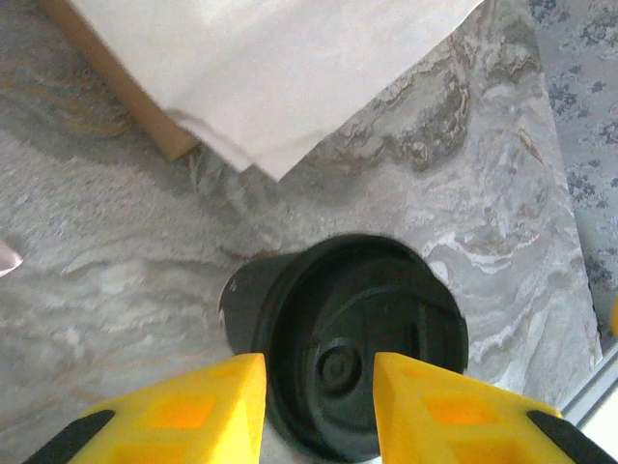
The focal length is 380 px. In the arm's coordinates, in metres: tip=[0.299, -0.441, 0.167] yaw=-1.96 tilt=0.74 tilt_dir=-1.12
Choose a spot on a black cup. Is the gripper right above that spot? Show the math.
Black cup: pixel (340, 302)
Where the gripper would land: (257, 345)
Offset right in the image ≈ 0.023 m
Offset up in the image ≈ 0.015 m
Image right, in the arm's axes = (cos(yaw), sin(yaw)) = (cos(-1.96), sin(-1.96)) = (-0.379, -0.925)
Image up, in the arm's axes = (-sin(yaw), cos(yaw)) = (0.925, -0.379)
Move = offset right * image right + offset up * image up = 0.023 * (-0.379, -0.925) + 0.015 * (0.925, -0.379) = (0.005, -0.027) m
New position = tip + move = (0.299, -0.441) + (0.005, -0.027) = (0.304, -0.468) m
Distance to move = sqrt(0.005^2 + (-0.027)^2) = 0.027 m
Lined up (within 0.02 m)? 0.027 >= 0.02, so no
